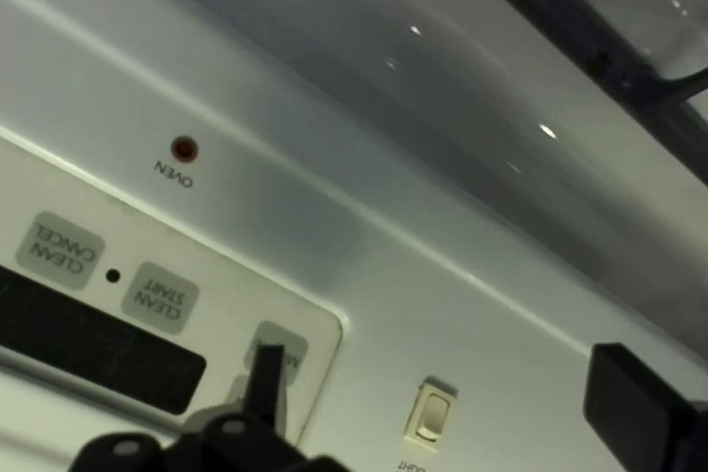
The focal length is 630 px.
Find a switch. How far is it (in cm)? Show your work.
Position in the image: (433, 404)
Edges: (419, 444), (439, 388)
Apparent size = √((439 - 419)² + (444 - 388)²) = 59 px
Real size ≈ 2.0 cm
Depth = focal length · real size / apparent size = 630 · 2.0 / 59 = 21.4 cm
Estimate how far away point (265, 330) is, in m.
0.194
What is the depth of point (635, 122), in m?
0.321
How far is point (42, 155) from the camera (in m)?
0.164
